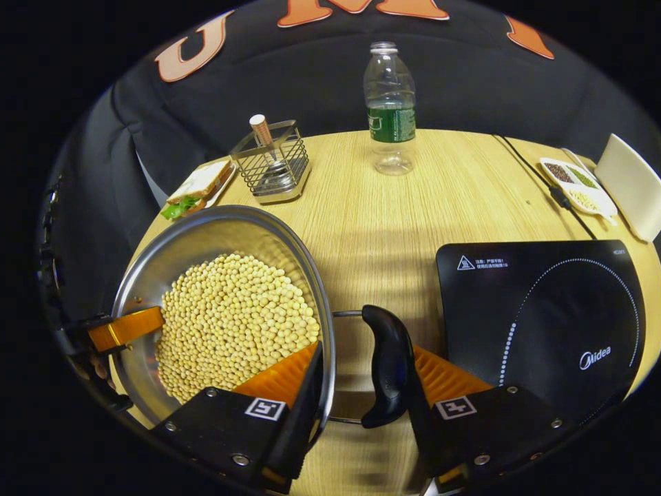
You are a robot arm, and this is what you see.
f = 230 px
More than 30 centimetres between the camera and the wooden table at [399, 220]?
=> No
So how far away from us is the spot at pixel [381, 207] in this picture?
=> 26.7 centimetres
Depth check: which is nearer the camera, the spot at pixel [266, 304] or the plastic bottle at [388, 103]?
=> The spot at pixel [266, 304]
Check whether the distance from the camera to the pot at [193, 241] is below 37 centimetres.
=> Yes
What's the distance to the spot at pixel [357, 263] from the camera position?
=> 22.1 centimetres
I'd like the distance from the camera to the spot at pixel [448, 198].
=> 25.3 centimetres
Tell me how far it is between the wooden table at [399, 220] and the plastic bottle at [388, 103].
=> 17.0 centimetres
